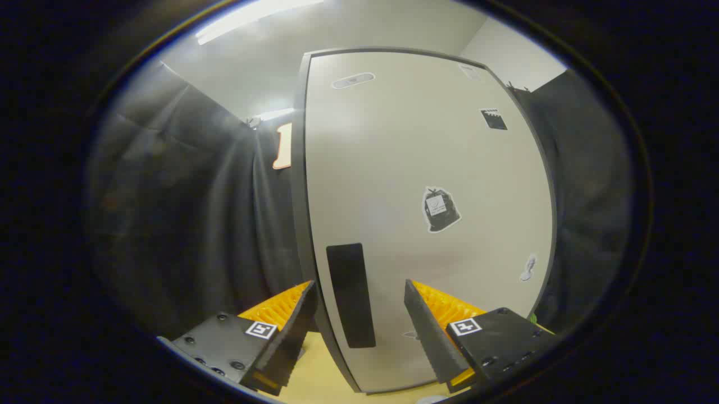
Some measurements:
Operator: Give me the range from the camera to the spot at pixel 396,161.
Robot: Approximately 187 mm.
Operator: Could you check which is nearer to the camera, the spot at pixel 263,198 or the spot at pixel 414,160?
Robot: The spot at pixel 414,160.
Operator: For the spot at pixel 250,191 and the spot at pixel 408,163, whose distance to the camera is larger?
Robot: The spot at pixel 250,191.
Operator: Tell me the distance from the camera to the spot at pixel 409,208.
Robot: Approximately 185 mm.
Operator: Distance from the spot at pixel 414,160 to the spot at pixel 408,163?
Robot: Approximately 8 mm.
Operator: What's the z-distance of the spot at pixel 404,193 from the camera?
Robot: Approximately 186 mm.
Operator: How far from the spot at pixel 263,198 is the spot at pixel 409,208?
Robot: Approximately 830 mm.
